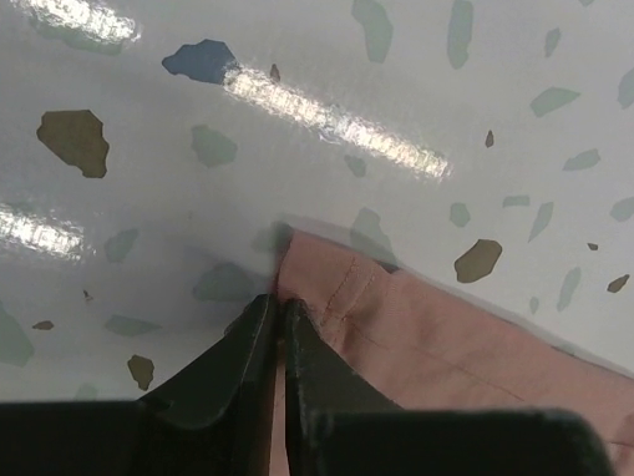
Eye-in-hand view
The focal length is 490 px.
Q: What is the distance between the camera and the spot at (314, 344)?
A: 10.4cm
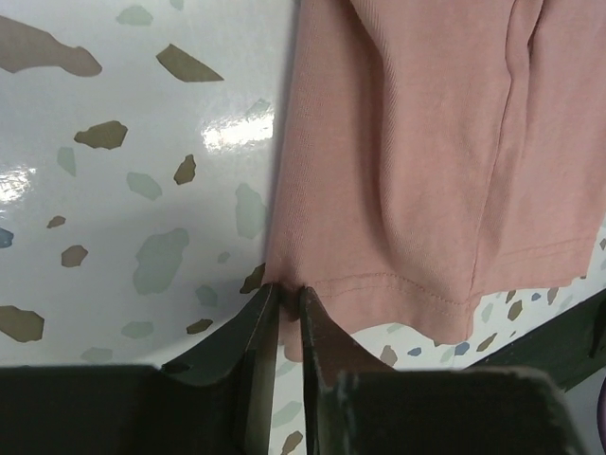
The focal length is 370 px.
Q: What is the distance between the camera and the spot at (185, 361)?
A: 7.5cm
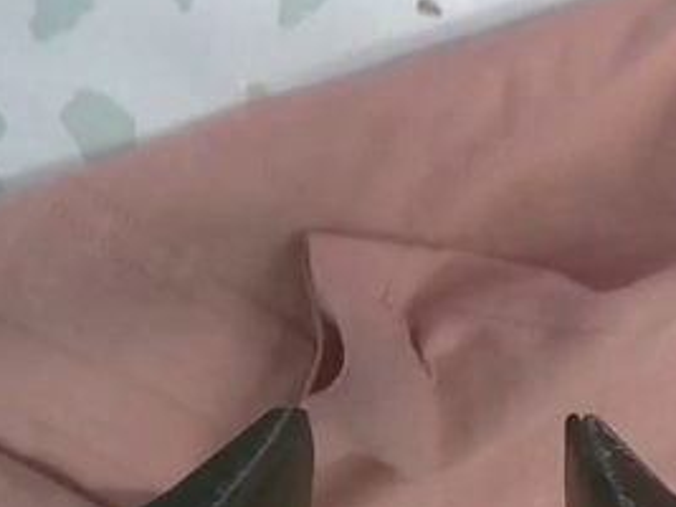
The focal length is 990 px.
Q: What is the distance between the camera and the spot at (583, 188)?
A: 20.9cm
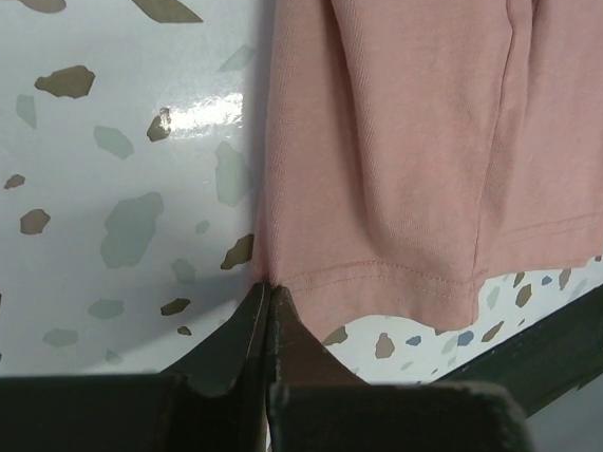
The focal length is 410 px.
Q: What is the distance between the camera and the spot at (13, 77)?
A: 9.6cm
